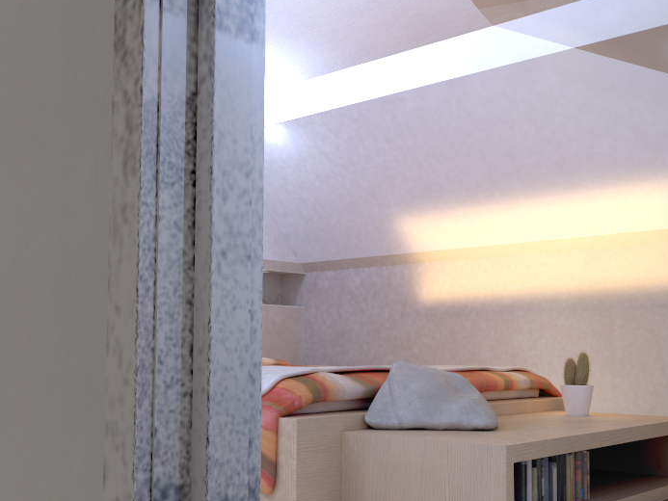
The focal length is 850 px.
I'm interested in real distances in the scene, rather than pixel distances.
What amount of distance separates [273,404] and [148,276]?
1.78 m

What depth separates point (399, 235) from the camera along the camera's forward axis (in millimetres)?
6251

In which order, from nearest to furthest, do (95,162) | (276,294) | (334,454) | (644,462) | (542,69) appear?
1. (95,162)
2. (334,454)
3. (644,462)
4. (542,69)
5. (276,294)

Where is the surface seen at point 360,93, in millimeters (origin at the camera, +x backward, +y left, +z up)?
(-5591, -176, 1011)

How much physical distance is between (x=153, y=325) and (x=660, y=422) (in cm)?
270

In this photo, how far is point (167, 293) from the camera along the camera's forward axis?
112 centimetres

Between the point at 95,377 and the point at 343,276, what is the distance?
540 cm

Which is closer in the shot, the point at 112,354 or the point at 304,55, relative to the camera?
the point at 112,354

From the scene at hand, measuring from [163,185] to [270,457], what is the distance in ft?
5.87

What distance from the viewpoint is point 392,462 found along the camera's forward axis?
107 inches

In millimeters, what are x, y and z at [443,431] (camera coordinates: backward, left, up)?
(-2888, -376, -618)

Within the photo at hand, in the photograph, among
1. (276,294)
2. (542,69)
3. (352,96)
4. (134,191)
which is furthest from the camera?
(276,294)

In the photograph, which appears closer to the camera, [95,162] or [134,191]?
[134,191]

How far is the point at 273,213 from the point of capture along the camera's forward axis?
22.5 ft

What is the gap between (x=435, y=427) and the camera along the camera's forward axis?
9.52 ft

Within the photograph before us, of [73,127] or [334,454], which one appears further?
[334,454]

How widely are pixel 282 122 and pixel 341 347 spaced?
1843 mm

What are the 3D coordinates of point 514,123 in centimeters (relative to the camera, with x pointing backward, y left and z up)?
(-512, -108, 75)

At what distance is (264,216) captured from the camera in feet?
22.4

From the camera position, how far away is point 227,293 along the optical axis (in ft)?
3.76

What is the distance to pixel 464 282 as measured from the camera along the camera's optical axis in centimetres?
604

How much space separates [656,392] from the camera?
16.5ft

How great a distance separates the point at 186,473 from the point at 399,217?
5.09 meters
